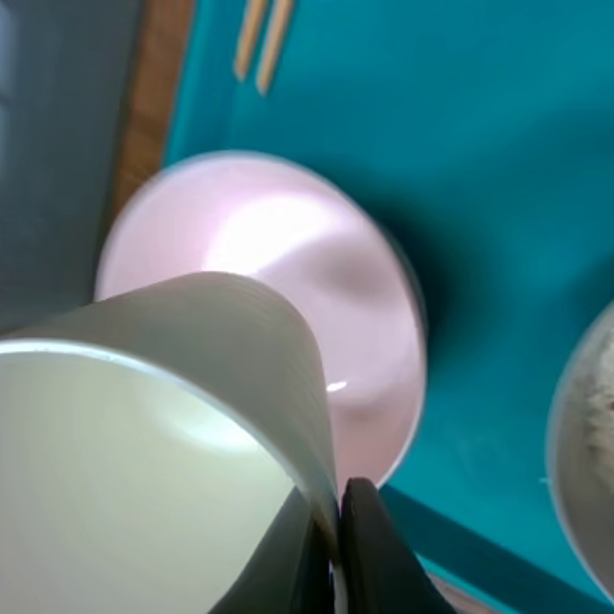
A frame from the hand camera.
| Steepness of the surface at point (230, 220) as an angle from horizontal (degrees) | 49 |
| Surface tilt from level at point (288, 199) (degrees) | 53 |
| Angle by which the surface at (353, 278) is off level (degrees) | 23 |
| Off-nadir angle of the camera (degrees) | 29 |
